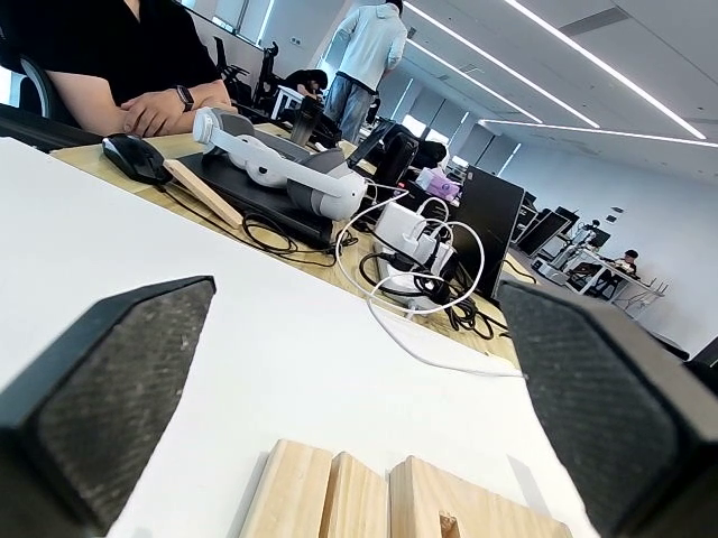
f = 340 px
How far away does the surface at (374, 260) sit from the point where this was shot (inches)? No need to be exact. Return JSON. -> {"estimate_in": 25}
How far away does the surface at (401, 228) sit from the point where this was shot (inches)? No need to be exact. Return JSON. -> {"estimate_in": 23}
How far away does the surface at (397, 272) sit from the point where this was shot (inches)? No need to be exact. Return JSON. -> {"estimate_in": 22}
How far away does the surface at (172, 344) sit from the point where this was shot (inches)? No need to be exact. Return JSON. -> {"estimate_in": 3}
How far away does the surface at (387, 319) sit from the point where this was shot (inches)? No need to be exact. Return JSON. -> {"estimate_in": 18}
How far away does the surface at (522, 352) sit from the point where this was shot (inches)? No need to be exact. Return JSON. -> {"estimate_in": 3}
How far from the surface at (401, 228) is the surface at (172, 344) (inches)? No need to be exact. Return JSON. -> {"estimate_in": 21}
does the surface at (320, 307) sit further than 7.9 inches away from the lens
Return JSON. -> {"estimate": true}
